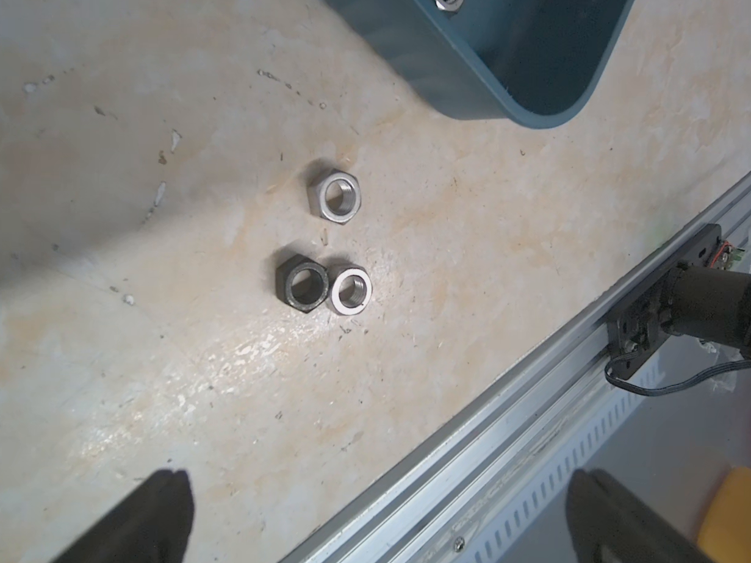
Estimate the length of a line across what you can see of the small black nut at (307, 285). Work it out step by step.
True size ~ 2.7 cm
Edges: (276, 270), (326, 295)
Apparent size = sqrt((326 - 276)**2 + (295 - 270)**2) = 56 px
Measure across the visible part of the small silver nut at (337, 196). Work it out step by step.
True size ~ 2.8 cm
Edges: (309, 186), (360, 205)
Apparent size = sqrt((360 - 309)**2 + (205 - 186)**2) = 54 px
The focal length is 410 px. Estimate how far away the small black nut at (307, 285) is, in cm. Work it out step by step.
Depth = focal length * true size / apparent size = 410 * 2.7 / 56 = 19.8 cm
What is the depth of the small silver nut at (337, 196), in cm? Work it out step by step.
Depth = focal length * true size / apparent size = 410 * 2.8 / 54 = 21.3 cm
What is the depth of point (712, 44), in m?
0.397
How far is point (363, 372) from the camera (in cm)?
23.7
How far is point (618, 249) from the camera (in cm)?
36.0
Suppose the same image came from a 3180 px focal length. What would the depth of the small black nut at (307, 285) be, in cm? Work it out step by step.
Depth = focal length * true size / apparent size = 3180 * 2.7 / 56 = 153.3 cm
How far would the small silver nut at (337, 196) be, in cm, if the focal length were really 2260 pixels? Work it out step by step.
Depth = focal length * true size / apparent size = 2260 * 2.8 / 54 = 117.2 cm
